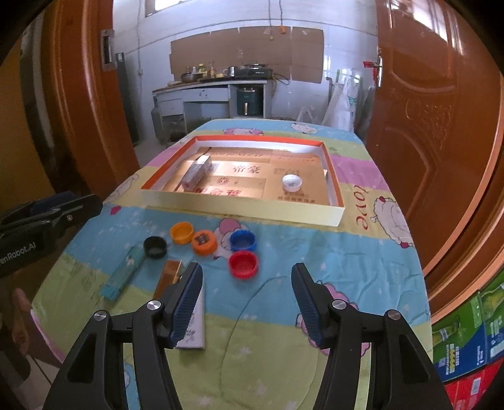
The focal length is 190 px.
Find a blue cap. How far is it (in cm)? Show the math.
Position in the image: (242, 240)
Opposite edges: (229, 241), (255, 239)
Span in the image = √((255 − 229)² + (241 − 239)²) = 26 px
Real span ≈ 3.1 cm
Distance = focal length × real span / span in the image = 190 × 3.1 / 26 = 22.7 cm
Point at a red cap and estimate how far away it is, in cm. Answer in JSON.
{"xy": [243, 265], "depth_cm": 20.3}
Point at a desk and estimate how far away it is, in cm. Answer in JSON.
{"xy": [346, 268], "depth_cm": 19.6}
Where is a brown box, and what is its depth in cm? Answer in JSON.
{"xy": [168, 277], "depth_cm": 18.0}
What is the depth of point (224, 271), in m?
0.202
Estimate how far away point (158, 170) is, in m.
0.315
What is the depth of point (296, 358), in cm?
13.1
